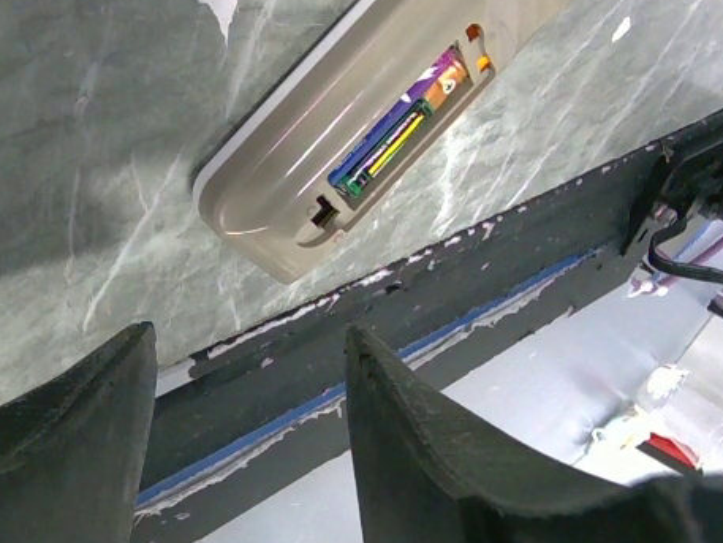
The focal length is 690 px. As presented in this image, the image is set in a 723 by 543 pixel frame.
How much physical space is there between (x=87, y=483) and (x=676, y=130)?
35.1cm

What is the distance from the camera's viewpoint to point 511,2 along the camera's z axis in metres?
0.17

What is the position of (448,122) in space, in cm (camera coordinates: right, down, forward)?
(2.2, -3.9, 18.1)

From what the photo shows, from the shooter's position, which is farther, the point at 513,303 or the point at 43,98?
the point at 513,303

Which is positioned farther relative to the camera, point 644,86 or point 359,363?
point 644,86

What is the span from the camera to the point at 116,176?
14.6 cm

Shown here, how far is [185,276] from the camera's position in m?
0.18

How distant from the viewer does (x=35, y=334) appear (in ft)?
0.52

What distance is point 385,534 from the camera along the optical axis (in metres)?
0.10

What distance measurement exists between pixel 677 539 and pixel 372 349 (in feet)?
0.30

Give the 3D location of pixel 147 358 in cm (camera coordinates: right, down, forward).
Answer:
(-4.3, 1.7, 13.3)

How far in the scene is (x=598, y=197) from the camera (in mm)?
351

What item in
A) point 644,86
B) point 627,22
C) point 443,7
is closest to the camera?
point 443,7

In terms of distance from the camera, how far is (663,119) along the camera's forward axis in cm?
34.6

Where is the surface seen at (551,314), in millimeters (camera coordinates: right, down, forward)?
(107, 24, 408)

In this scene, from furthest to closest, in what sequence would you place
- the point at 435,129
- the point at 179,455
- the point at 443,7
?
1. the point at 179,455
2. the point at 435,129
3. the point at 443,7

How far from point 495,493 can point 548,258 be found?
30.5cm

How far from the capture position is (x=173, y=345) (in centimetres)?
19.9

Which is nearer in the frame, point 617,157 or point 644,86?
point 644,86

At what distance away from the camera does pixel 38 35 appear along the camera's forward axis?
0.12 meters

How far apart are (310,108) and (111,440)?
0.278ft

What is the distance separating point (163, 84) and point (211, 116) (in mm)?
16
